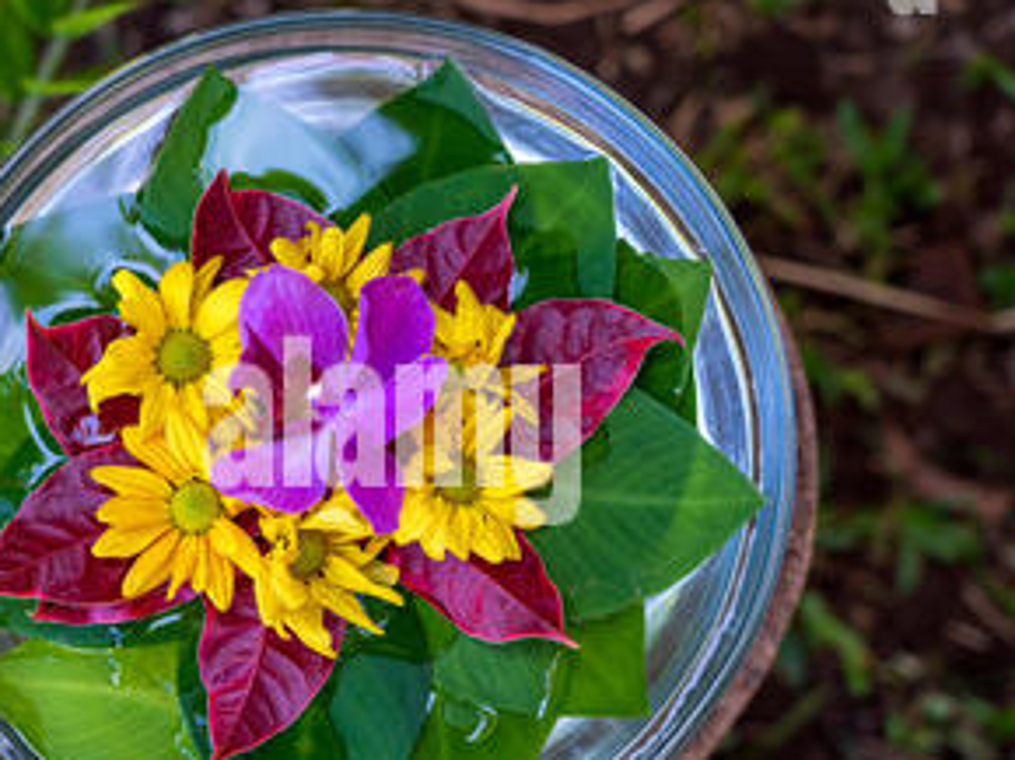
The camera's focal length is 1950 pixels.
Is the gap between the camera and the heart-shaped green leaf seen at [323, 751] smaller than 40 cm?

No.

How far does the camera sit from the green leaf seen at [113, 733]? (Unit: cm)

~60.9 cm.

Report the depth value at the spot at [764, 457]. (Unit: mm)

~661 mm.

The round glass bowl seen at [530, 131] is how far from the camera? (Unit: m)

~0.675 m.

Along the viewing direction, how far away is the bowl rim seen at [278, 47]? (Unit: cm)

~67.0 cm.

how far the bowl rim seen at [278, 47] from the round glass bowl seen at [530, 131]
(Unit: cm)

~9.2 cm.

